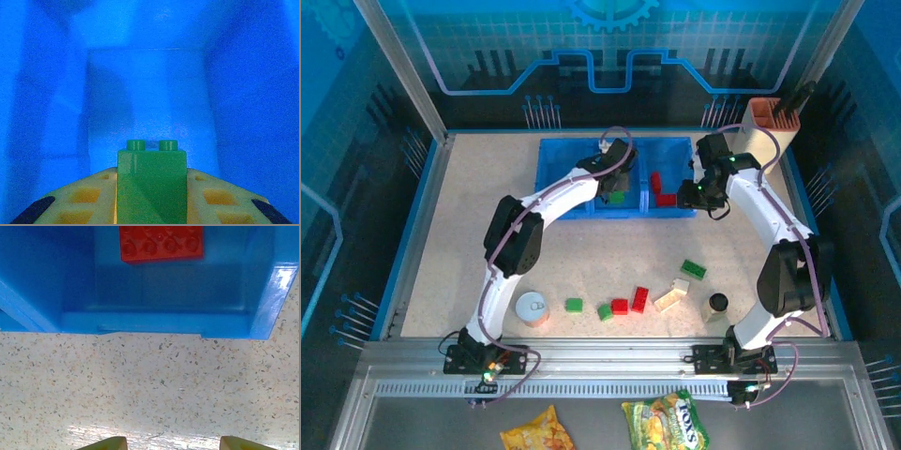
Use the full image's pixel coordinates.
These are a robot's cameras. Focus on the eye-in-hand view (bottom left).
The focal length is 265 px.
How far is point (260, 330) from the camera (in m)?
0.151
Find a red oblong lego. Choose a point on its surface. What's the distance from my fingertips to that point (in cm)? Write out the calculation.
Where the fingertips would meet: pixel (172, 449), depth ≈ 9.3 cm
Red oblong lego: pixel (161, 236), depth ≈ 19.6 cm
Forward = object depth − fingertip depth = 19.6 − 9.3 = 10.3 cm
Right of the fingertips ≈ -0.7 cm
Down from the fingertips ≈ -12.0 cm
Total distance = √(forward² + right² + down²) = √(10.3² + (-0.7)² + (-12.0)²) = 15.8 cm
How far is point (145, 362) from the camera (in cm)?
23.8
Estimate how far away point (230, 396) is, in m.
0.228
